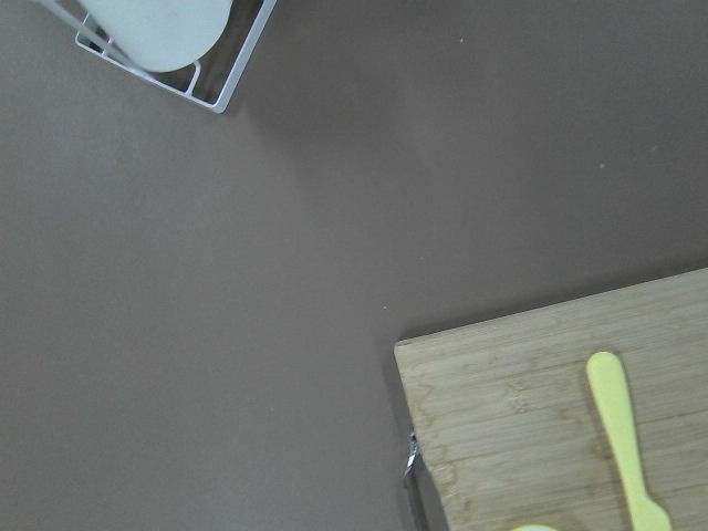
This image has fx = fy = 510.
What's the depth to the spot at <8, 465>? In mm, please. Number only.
413
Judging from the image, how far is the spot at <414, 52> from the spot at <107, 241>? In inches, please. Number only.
11.0
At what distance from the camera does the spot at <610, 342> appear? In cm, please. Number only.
34.0
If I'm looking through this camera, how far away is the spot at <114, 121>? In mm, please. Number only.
416
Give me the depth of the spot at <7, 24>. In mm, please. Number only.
435
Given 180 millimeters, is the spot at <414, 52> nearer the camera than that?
Nope.
